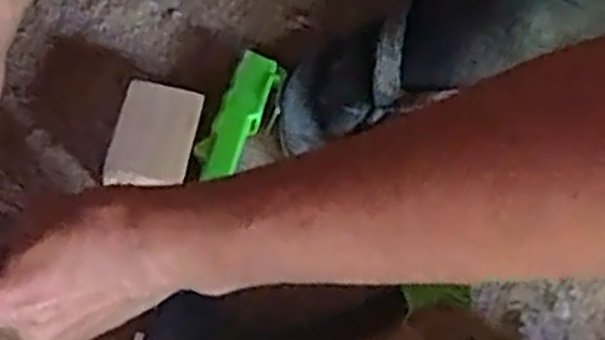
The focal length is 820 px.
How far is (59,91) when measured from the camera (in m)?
0.494

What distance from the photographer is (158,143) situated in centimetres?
46.1

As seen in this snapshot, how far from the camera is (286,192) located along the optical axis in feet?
1.049

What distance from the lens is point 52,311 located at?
0.357m

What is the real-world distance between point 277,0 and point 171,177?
0.168 metres

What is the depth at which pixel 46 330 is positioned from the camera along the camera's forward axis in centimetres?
36.3

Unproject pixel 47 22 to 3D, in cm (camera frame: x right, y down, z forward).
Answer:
(-16.9, -9.9, 52.8)

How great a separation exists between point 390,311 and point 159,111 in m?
0.169

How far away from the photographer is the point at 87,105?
497 mm

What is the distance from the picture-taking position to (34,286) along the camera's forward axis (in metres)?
0.349

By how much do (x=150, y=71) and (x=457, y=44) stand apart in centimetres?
18.4

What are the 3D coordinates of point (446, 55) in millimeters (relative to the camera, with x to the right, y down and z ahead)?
(77, -64, 484)

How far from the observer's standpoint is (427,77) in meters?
0.481

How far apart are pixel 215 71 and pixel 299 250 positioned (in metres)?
0.229

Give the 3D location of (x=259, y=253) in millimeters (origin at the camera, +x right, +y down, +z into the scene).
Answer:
(-17, 33, 325)

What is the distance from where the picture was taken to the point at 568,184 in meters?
0.265

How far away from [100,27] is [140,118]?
0.336ft
